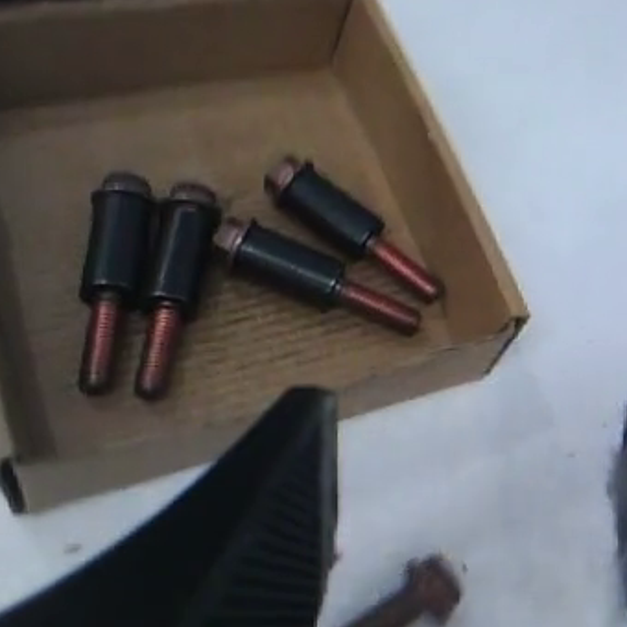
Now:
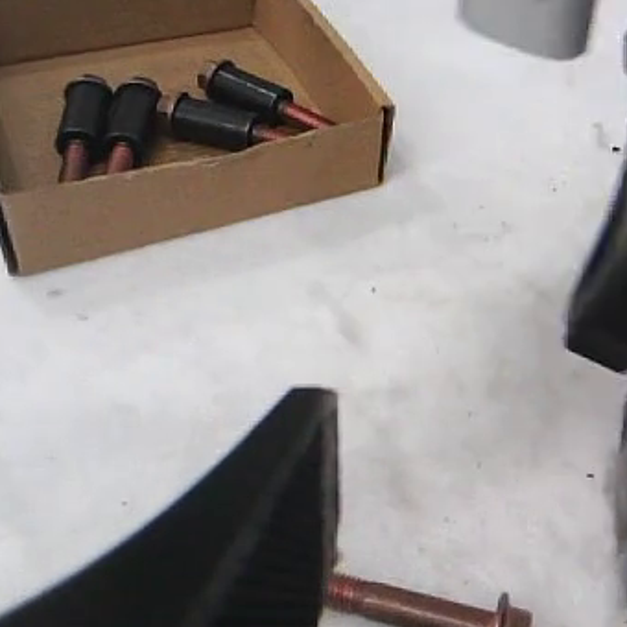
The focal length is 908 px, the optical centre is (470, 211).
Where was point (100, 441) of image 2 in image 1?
out of view
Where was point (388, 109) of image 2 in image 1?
[520, 319]
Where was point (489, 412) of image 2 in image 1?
out of view
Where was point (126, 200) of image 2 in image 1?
[178, 449]
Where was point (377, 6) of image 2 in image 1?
[481, 38]
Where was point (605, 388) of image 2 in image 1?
out of view
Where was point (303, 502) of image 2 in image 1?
on the gripper
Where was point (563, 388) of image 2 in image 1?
out of view
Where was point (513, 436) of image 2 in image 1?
out of view
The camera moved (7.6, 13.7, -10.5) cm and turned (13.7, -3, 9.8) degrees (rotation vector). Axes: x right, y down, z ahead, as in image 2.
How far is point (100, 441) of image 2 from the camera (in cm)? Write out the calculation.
Match in image 1: out of view, so can't triangulate
Depth: about 28.3 cm
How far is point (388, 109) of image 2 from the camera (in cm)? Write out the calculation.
Match in image 1: (520, 319)
Lens distortion: small
Without the rotation = (520, 319) rotated by (-13.7, 3, -9.8) degrees = (610, 535)
Parallax in y = 535 - 109 = 426 px
Pixels from centre = 535 - 211 = 324 px
Depth = (focal length * move down - pixels from centre * move ahead) / parallax = (908 * 13.7 - 324 * (-10.5)) / 426 = (12439.6 - (-3402)) / 426 = 15841.6 / 426 = 37.2 cm
